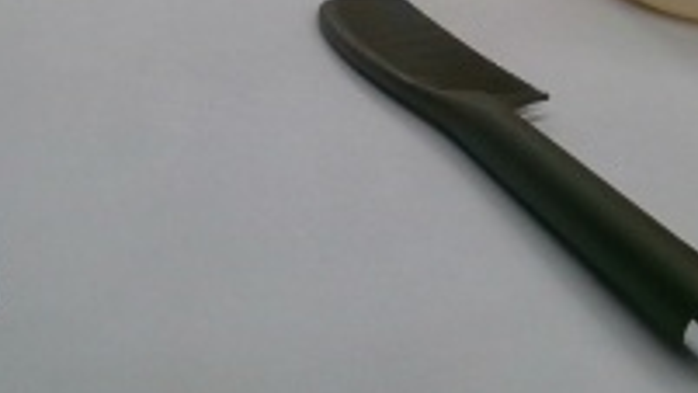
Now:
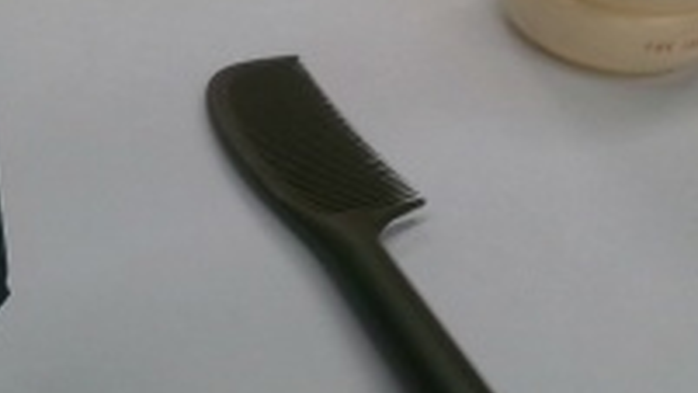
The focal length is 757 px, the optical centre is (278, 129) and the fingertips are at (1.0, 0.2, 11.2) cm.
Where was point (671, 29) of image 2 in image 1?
out of view
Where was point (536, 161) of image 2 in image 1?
[652, 83]
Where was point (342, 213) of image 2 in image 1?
[467, 91]
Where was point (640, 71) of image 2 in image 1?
out of view
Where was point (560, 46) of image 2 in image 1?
[662, 0]
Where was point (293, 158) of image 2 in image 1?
[412, 56]
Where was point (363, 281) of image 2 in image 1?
[496, 138]
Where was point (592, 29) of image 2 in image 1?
out of view
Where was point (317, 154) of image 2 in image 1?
[435, 57]
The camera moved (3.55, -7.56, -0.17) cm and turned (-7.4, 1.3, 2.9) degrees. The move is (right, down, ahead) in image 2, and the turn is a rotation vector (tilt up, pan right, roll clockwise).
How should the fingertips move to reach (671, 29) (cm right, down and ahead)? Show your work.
Same point in image 1: out of view, so can't triangulate
Depth ≈ 31.4 cm
Right of the camera ≈ 16.5 cm
Down from the camera ≈ -4.2 cm
From the fingertips = (right, down, depth) - fingertips = (16.5, -4.2, 31.4) - (1.0, 0.2, 11.2) = (15.5, -4.4, 20.2) cm
Is that point where the fingertips would close? no
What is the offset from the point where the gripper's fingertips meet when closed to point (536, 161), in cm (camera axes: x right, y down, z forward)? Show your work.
Same point in image 1: (652, 83)
Lens distortion: small
With the camera's turn undone = (652, 83) rotated by (7.4, -1.3, -2.9) degrees = (632, -34)
Parallax in y = -34 - 161 = -195 px
Pixels from centre = -34 - 129 = -163 px
Depth = (focal length × move down - pixels from centre × move ahead) / parallax = (757 × (-7.56) - (-163) × (-0.17)) / (-195) = (-5722.92 - 27.71) / (-195) = -5750.63 / (-195) = 29.5 cm
Right of the camera = (x - centre x) × depth / focal length = (536 - 278) × 29.5 / 757 = 10.1 cm
Down from the camera = (y - centre y) × depth / focal length = (161 - 129) × 29.5 / 757 = 1.2 cm
From the fingertips = (right, down, depth) - fingertips = (10.1, 1.2, 29.5) - (1.0, 0.2, 11.2) = (9.1, 1.0, 18.3) cm
Is that point where the fingertips would close? no
